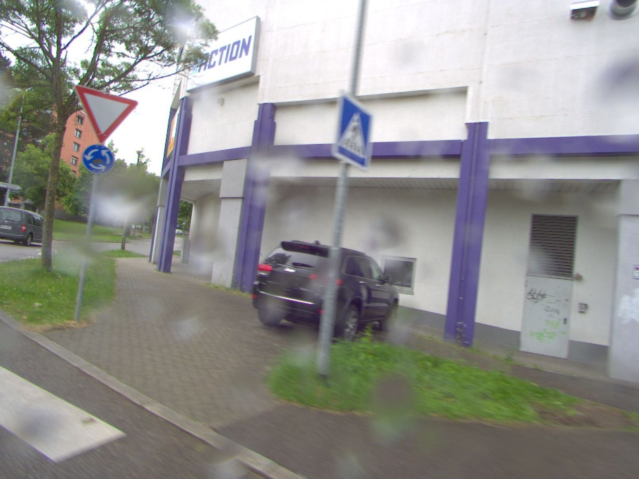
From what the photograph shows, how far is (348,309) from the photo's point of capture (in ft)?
23.1

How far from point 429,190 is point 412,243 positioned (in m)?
1.75

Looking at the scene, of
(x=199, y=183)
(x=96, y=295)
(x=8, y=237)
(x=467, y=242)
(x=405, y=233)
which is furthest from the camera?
(x=8, y=237)

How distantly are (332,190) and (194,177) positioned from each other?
5758 millimetres

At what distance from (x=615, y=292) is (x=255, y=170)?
11.1 metres

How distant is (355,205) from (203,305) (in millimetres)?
6716

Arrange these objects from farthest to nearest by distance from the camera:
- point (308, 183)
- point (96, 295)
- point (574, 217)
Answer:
point (308, 183) > point (574, 217) > point (96, 295)

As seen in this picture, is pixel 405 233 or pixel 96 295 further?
pixel 405 233

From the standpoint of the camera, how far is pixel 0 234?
20.0 meters

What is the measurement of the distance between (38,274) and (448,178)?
10340 mm

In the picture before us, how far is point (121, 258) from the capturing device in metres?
20.6

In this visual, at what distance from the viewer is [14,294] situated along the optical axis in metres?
6.69

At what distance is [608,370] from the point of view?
9511 millimetres

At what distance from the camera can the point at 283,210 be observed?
50.2ft

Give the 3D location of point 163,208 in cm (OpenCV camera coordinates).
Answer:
(-764, -145, 1942)

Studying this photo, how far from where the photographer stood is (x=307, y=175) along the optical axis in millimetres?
12878

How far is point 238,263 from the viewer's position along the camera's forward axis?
13245mm

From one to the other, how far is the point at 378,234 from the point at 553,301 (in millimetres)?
5544

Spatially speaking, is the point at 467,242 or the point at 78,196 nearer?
the point at 467,242

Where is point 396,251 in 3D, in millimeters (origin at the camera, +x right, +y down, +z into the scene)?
(2572, 389, 13116)

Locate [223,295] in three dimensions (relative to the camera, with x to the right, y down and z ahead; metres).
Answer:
(-2.77, 1.58, 11.41)

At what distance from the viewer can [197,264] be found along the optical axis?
66.5ft

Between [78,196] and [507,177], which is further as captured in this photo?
[78,196]
